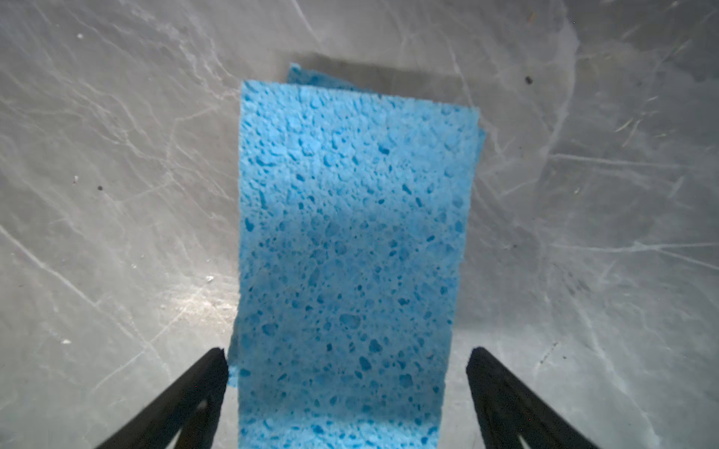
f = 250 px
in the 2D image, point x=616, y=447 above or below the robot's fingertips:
below
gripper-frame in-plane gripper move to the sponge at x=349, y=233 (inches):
right by 0.0 / up by 1.8
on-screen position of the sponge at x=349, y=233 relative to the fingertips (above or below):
above
